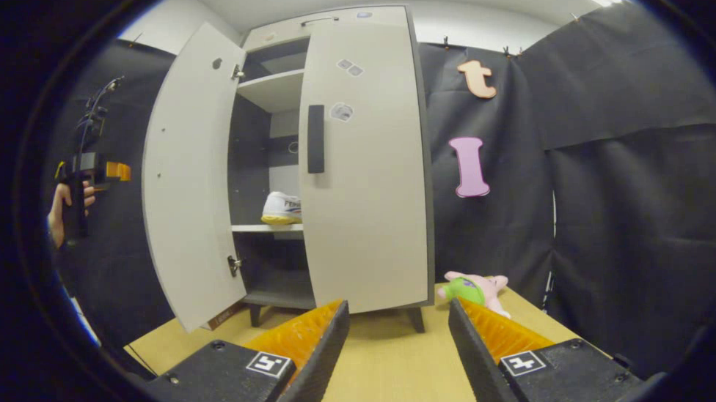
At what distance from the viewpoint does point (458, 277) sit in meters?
0.686

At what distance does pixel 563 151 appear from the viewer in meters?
0.738

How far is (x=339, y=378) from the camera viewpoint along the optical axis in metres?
0.336

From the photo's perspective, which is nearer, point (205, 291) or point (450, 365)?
point (450, 365)

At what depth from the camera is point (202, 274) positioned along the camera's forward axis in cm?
40.1

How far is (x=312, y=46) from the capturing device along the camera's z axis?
1.467 feet

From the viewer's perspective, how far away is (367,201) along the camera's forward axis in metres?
0.476

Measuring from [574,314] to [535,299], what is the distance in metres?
0.277

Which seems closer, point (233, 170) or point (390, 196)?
point (390, 196)

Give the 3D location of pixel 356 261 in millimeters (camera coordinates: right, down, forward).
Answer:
(-5, 143, 480)

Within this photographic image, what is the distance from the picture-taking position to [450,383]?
28.3 cm

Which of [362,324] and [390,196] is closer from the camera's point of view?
[390,196]

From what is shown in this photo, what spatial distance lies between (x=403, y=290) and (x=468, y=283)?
0.290 m

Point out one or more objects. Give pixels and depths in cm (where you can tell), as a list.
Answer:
- shoe cabinet [332,23]
- plush toy [472,290]: 61.3 cm

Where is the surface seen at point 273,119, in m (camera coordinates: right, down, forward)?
(-0.328, -0.346, 0.799)

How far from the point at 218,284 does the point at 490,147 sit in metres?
1.172

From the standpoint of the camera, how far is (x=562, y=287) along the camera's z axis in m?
0.770

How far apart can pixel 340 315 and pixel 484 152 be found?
1064 millimetres
